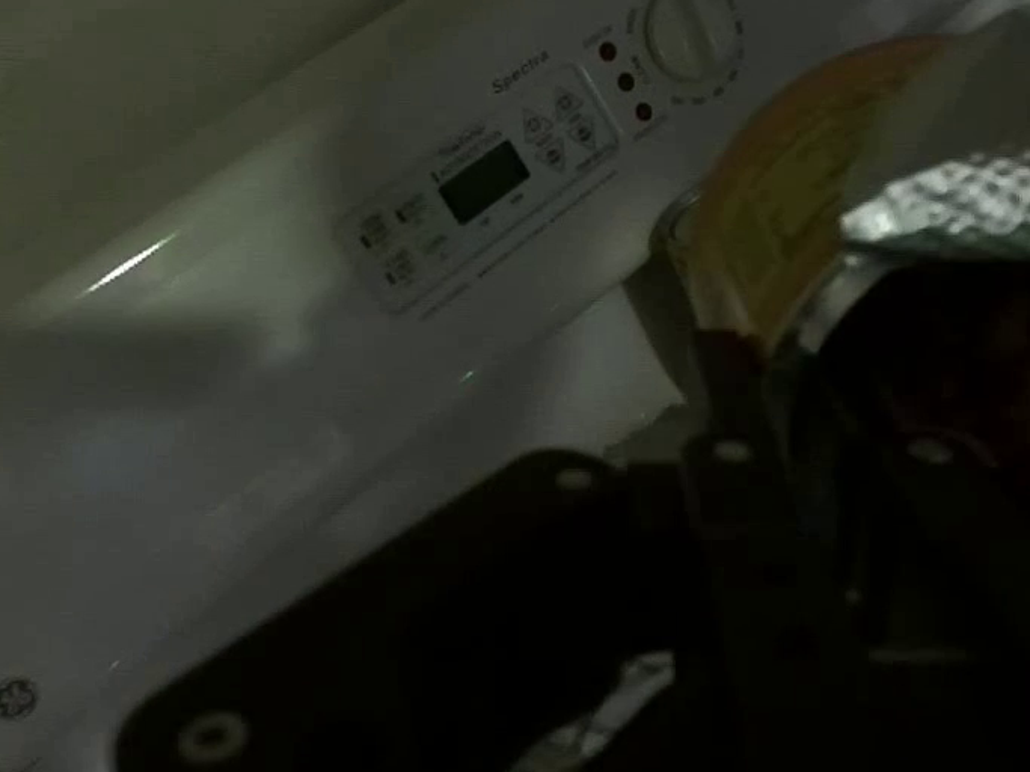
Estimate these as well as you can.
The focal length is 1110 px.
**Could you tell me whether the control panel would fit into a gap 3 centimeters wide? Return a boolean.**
False

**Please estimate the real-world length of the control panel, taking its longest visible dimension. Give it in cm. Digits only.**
14.8

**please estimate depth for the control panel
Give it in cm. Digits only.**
52.8

